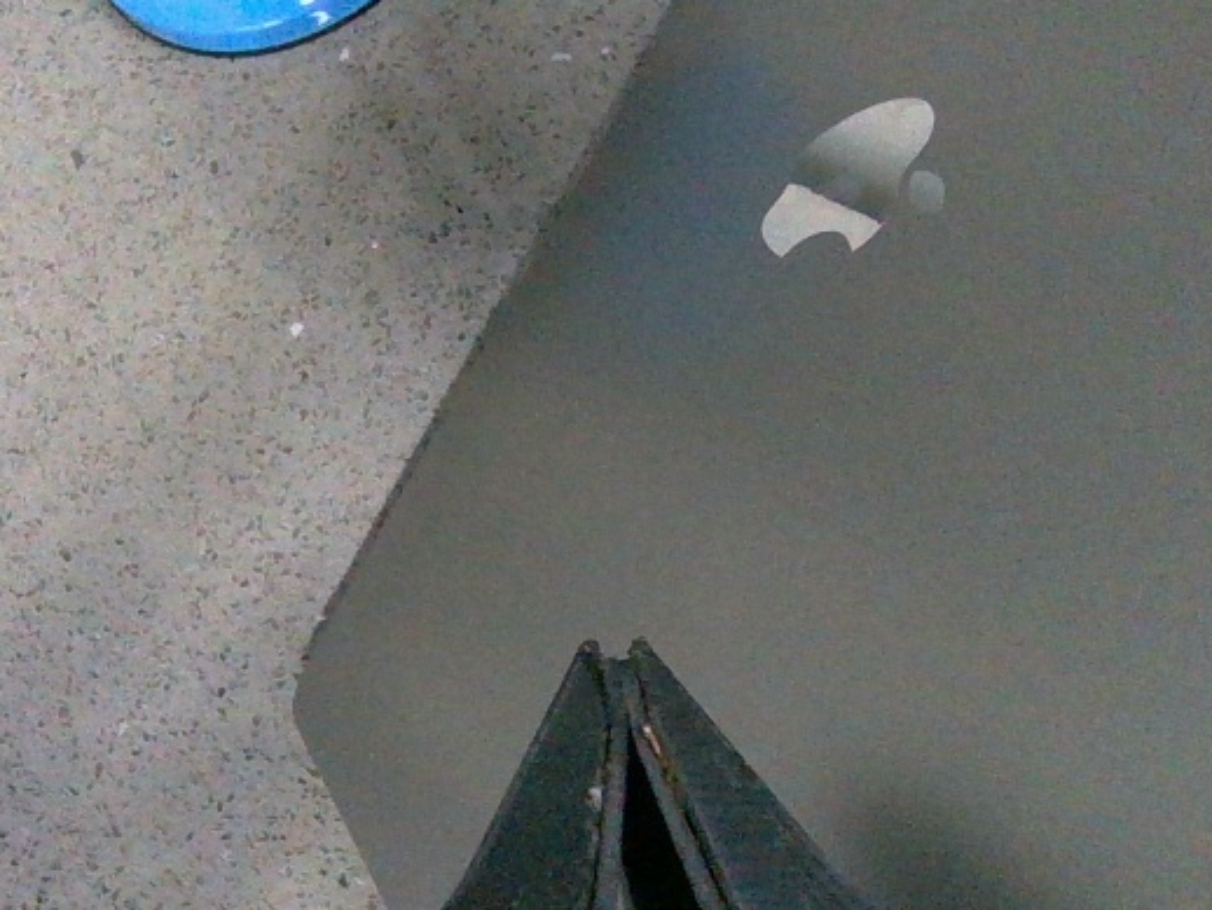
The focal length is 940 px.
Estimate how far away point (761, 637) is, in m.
0.207
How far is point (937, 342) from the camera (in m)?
0.208
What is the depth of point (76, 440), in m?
0.278
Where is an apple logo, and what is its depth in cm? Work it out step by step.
Location: (841, 190)
Edges: (762, 225), (921, 151)
Apparent span = √((921 − 762)² + (225 − 151)²) = 175 px
Real span ≈ 4.0 cm
Depth = focal length × real span / apparent span = 940 × 4.0 / 175 = 21.5 cm
